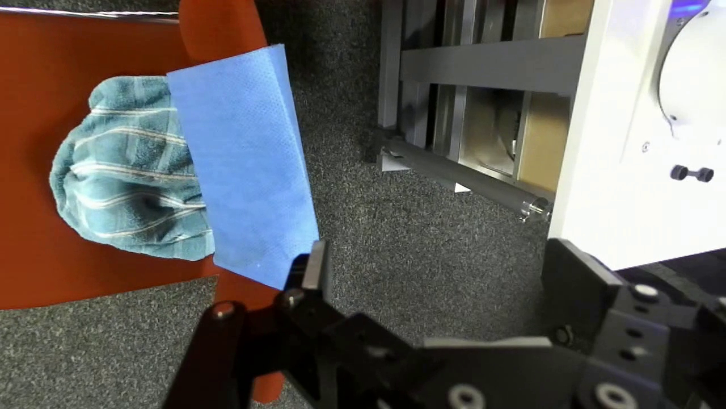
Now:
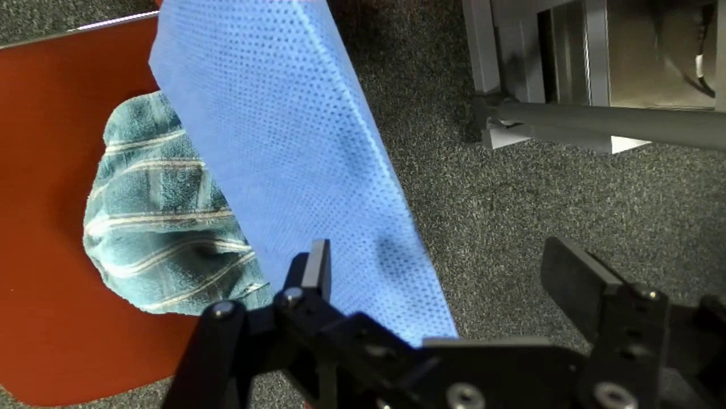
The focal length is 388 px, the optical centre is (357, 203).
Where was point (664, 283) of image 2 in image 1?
[486, 295]
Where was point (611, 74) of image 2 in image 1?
[463, 138]
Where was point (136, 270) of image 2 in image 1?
[103, 204]
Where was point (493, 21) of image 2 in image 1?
[399, 77]
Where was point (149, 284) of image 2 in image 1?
[109, 217]
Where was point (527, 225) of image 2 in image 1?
[398, 235]
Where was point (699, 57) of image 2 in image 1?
[514, 141]
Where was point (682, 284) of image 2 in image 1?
[498, 298]
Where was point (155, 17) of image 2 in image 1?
[152, 23]
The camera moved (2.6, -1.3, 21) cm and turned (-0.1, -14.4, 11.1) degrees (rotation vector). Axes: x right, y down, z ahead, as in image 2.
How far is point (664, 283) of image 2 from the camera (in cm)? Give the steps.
Same point in image 1: (486, 295)
Lens distortion: small
With the camera's turn undone = (486, 295) rotated by (0.1, 14.4, -11.1) degrees = (625, 266)
Parallax in x = 625 − 664 = -39 px
Pixels from centre = 625 − 357 = 268 px
Depth = (focal length × move right − pixels from centre × move ahead) / parallax = (388 × 2.6 − 268 × 21) / (-39) = (1008.8 − 5628) / (-39) = -4619.2 / (-39) = 118.4 cm
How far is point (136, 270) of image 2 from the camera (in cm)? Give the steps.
Same point in image 1: (103, 204)
Lens distortion: small
With the camera's turn undone = (103, 204) rotated by (0.1, 14.4, -11.1) degrees = (228, 238)
Parallax in x = 228 − 136 = 92 px
Pixels from centre = 228 − 357 = -129 px
Depth = (focal length × move right − pixels from centre × move ahead) / parallax = (388 × 2.6 − (-129) × 21) / 92 = (1008.8 − (-2709)) / 92 = 3717.8 / 92 = 40.4 cm
